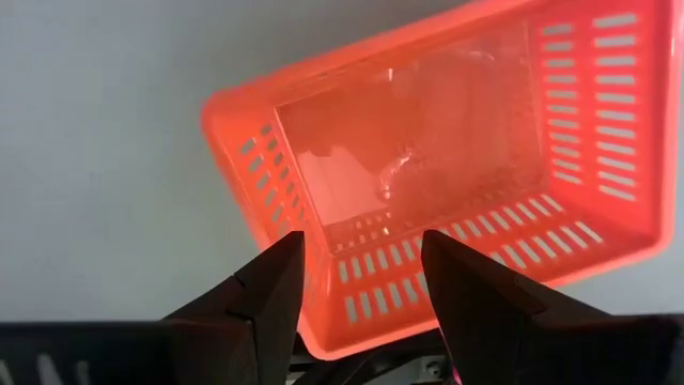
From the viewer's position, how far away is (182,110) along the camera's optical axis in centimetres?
16.3

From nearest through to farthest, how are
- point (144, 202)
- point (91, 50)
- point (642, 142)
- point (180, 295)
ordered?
point (642, 142), point (91, 50), point (144, 202), point (180, 295)

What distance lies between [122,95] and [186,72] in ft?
0.108

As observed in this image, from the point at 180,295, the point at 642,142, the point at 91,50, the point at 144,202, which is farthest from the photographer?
the point at 180,295

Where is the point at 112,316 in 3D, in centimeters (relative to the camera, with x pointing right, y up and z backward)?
(-13.8, -7.6, -20.9)

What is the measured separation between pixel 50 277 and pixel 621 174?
0.293 meters

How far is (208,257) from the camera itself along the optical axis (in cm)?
19.5

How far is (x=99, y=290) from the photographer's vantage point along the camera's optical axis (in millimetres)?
202

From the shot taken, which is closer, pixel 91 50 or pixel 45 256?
pixel 91 50

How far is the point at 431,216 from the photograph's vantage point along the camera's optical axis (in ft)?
0.612

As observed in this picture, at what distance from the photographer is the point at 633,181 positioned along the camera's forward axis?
138 mm

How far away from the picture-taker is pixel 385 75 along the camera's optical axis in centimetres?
15.7

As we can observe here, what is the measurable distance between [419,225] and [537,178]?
65 mm

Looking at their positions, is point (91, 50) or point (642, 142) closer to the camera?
point (642, 142)

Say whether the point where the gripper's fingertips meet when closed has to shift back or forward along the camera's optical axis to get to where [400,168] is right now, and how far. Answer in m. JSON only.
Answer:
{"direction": "forward", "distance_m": 0.066}

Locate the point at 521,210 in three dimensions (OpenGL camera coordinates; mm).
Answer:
(91, -10, -173)

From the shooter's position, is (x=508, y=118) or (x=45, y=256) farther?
(x=45, y=256)

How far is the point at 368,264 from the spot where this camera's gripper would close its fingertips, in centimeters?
7.4

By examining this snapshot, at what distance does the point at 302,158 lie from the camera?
17.1 cm

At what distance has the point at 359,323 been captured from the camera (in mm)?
153

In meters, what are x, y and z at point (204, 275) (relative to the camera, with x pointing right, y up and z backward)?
(-0.078, -0.049, -0.200)

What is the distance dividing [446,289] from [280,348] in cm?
4.4

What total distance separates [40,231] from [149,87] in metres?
0.105

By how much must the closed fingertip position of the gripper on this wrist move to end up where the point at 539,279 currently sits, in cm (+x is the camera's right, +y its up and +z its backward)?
(6.9, -1.7, -2.9)

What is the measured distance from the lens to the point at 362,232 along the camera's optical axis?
18.8 cm

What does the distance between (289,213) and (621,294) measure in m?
0.219

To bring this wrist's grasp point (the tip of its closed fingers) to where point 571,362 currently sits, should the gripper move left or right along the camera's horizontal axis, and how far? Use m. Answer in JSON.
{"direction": "right", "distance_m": 0.024}
